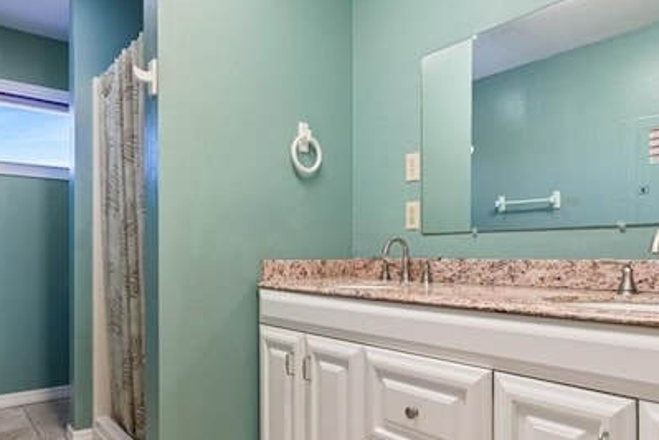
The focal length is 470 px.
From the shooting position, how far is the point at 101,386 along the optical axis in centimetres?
232

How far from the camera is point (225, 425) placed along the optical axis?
5.40ft

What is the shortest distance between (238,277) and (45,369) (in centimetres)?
209

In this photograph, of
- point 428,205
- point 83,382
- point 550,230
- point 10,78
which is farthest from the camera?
point 10,78

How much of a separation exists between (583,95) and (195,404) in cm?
163

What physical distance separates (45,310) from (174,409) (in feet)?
6.36

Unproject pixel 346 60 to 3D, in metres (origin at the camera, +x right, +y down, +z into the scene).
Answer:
(0.06, -0.70, 2.17)

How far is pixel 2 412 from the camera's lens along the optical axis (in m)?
2.61

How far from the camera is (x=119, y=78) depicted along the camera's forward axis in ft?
7.21

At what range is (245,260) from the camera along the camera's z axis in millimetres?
1731

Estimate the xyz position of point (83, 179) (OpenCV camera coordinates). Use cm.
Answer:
(-131, -21, 240)

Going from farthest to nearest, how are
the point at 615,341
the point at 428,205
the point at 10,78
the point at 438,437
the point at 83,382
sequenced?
the point at 10,78, the point at 83,382, the point at 428,205, the point at 438,437, the point at 615,341

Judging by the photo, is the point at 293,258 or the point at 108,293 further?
the point at 108,293

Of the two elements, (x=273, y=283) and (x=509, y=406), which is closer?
(x=509, y=406)

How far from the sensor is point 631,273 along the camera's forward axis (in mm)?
1385

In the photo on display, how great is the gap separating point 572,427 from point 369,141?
1420 mm

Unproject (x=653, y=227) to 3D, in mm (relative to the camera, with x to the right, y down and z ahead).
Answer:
(894, 28, 1421)

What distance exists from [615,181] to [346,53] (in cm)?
120

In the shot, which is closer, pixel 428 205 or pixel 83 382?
pixel 428 205

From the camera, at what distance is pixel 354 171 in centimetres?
215

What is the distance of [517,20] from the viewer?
173 cm

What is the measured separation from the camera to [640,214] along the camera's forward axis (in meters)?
1.45

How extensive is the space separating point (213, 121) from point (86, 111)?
1178 mm
